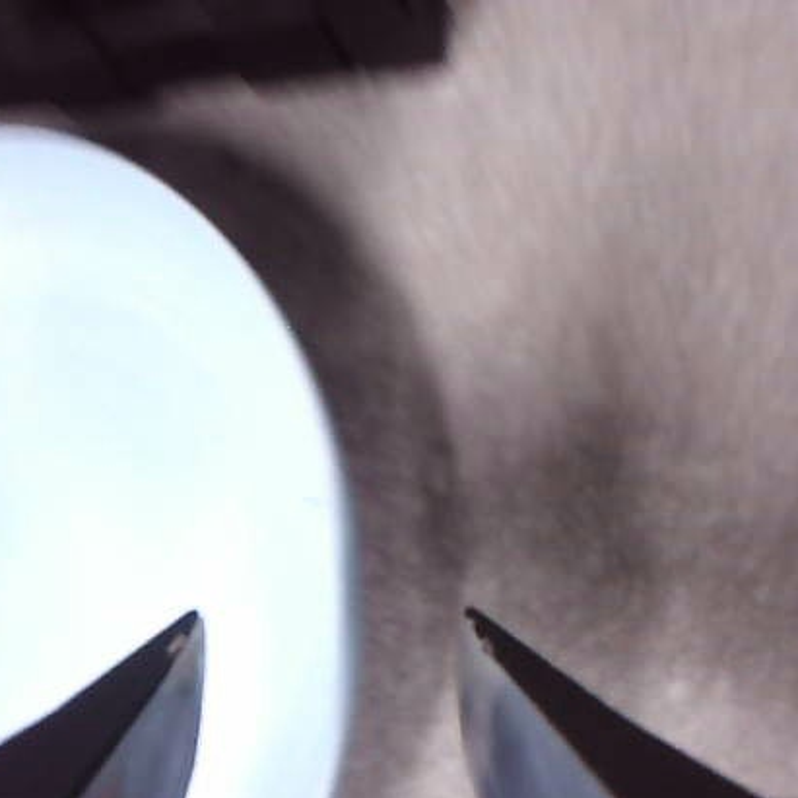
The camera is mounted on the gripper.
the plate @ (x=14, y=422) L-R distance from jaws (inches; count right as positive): -3
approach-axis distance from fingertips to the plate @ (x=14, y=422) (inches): 4
